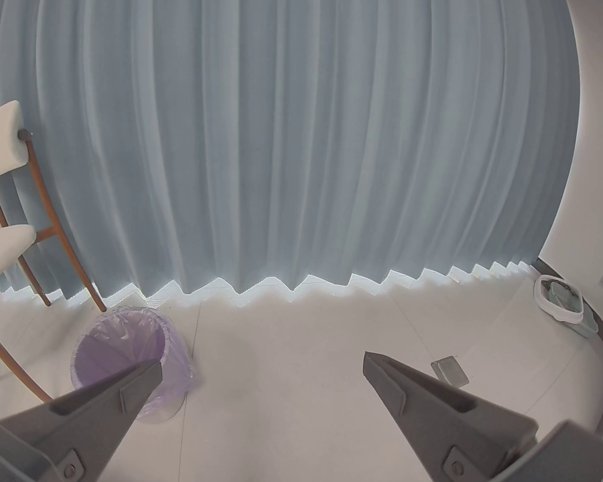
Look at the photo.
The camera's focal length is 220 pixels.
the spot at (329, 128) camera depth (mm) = 617
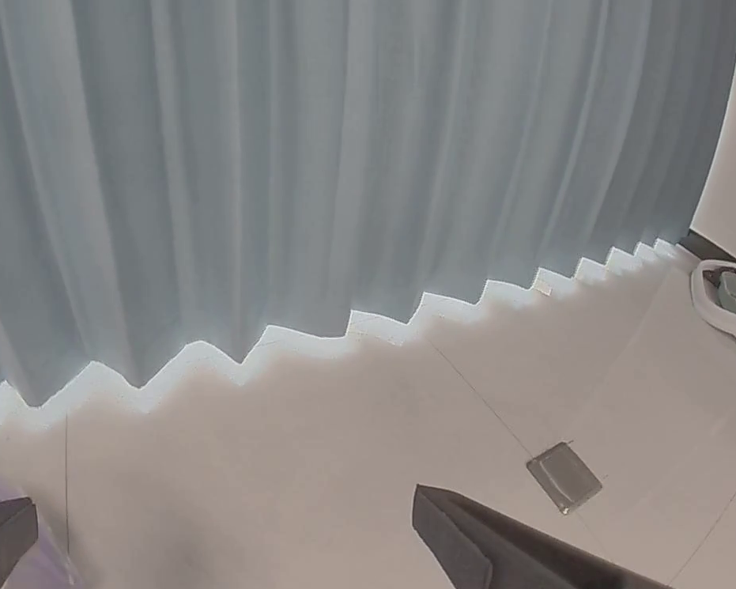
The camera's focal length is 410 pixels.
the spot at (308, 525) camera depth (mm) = 563
